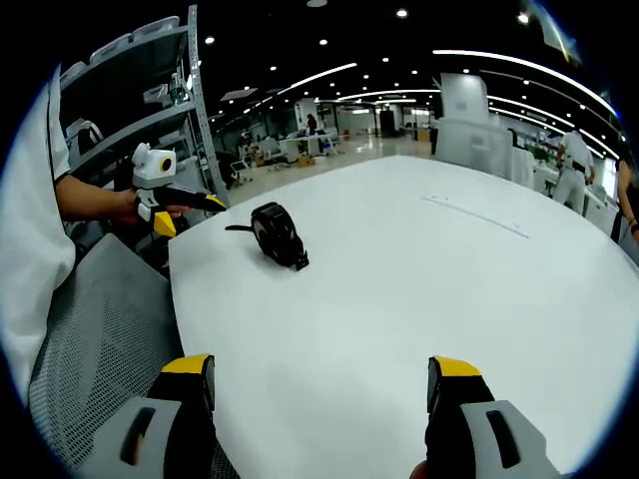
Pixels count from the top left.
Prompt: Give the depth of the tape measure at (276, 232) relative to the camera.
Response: About 297 mm from the camera.

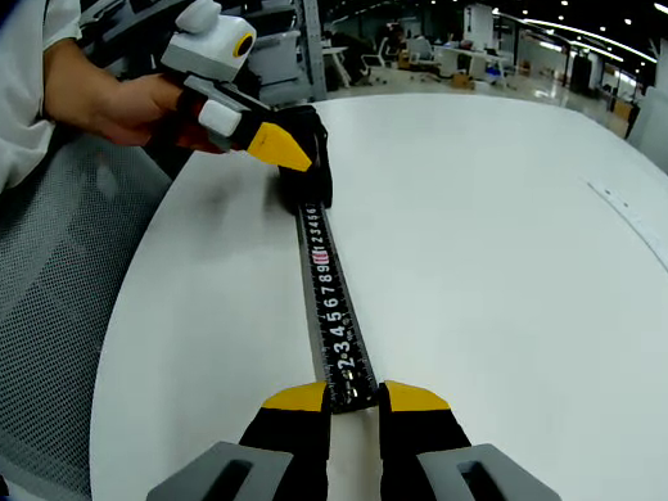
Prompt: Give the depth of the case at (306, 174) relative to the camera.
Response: About 224 mm from the camera.

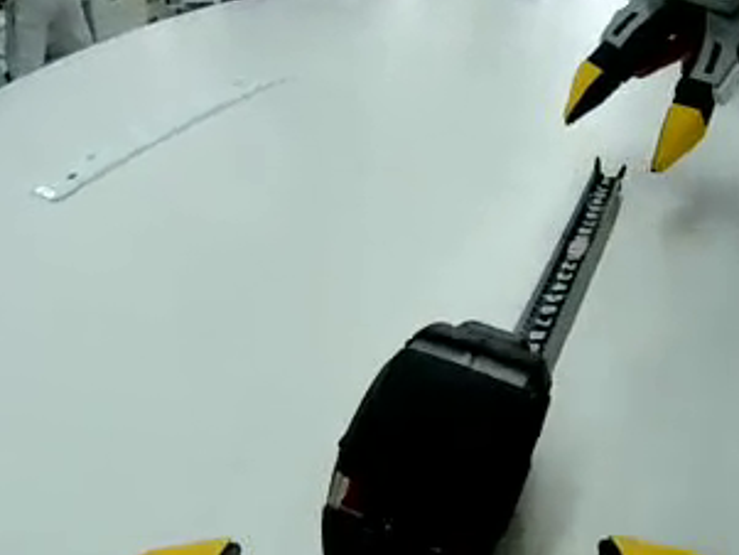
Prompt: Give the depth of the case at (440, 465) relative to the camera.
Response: About 111 mm from the camera.

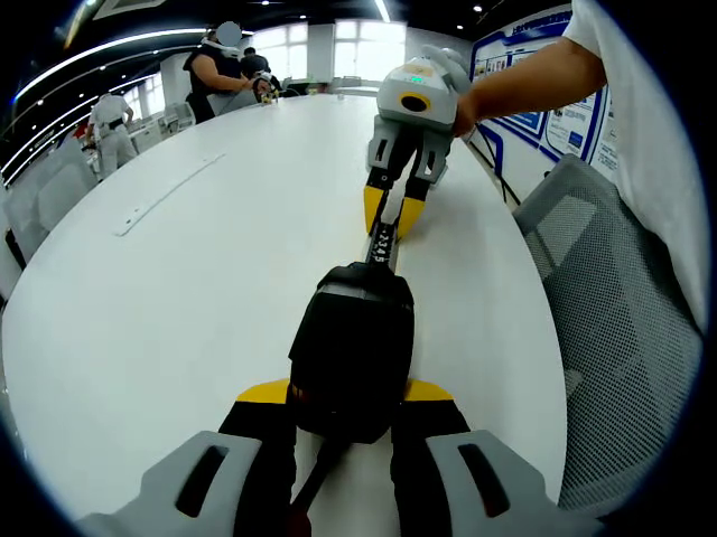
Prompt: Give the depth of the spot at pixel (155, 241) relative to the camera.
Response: About 231 mm from the camera.

